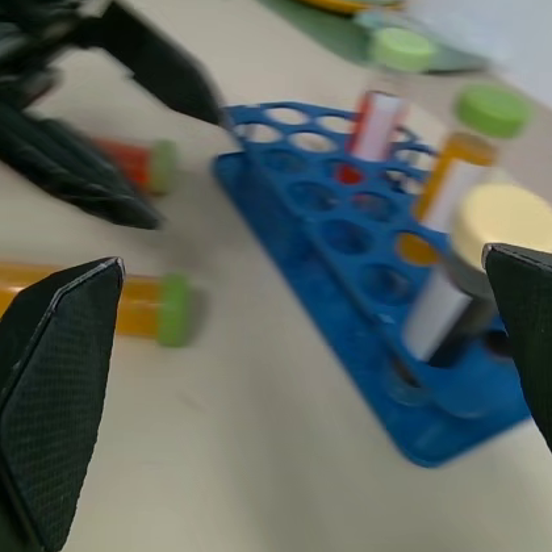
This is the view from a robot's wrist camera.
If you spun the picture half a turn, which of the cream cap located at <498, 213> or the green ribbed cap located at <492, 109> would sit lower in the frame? The green ribbed cap.
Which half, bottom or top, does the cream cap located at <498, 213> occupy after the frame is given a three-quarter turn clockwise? Top.
